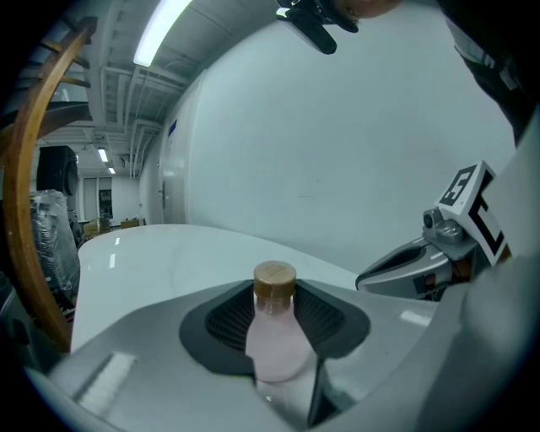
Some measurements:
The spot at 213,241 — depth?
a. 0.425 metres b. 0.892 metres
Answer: a.
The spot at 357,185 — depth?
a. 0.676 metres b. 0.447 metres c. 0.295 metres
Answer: c.
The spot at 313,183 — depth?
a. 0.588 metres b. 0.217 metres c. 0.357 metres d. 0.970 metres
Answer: c.
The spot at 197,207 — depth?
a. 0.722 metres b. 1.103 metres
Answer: a.
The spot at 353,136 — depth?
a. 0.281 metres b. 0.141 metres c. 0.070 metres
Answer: a.
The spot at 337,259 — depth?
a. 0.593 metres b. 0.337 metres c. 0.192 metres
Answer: b.
